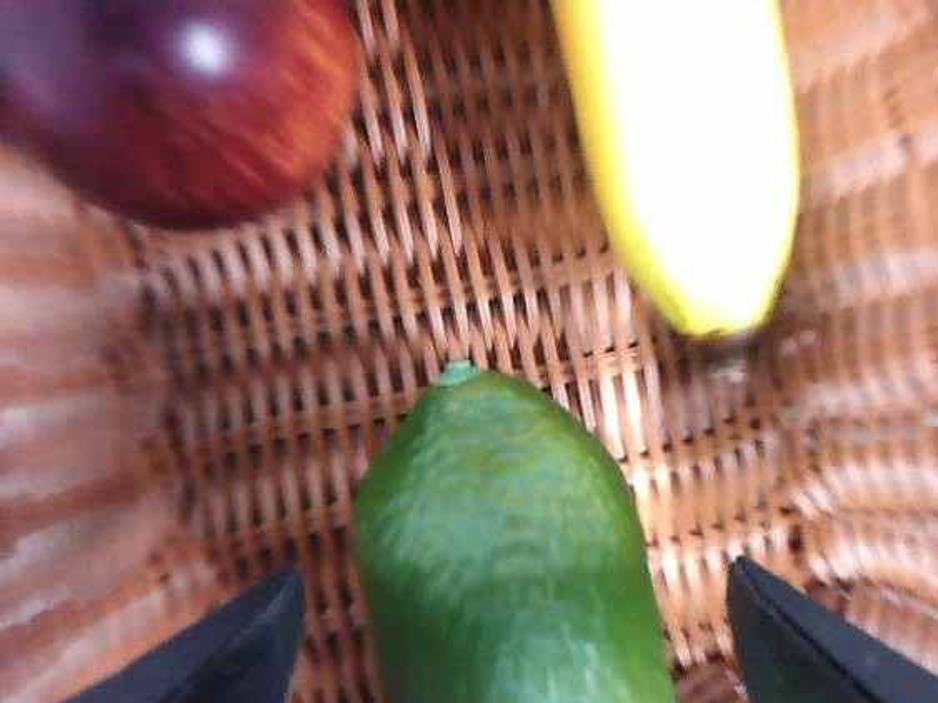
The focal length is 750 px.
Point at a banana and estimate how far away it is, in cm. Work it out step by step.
Pixel: (682, 150)
Opposite edges: (590, 176), (798, 144)
Size in pixels = √((798 − 590)² + (176 − 144)²) = 210 px
True size ≈ 3.9 cm
Distance from the camera = focal length × true size / size in pixels = 750 × 3.9 / 210 = 13.9 cm
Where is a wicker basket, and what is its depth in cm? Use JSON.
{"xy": [475, 250], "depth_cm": 17.3}
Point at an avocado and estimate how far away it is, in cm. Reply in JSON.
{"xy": [515, 602], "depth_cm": 11.8}
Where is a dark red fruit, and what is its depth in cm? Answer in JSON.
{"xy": [159, 100], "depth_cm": 11.2}
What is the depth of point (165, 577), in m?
0.16
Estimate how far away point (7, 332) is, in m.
0.14
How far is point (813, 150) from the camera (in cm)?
15.6
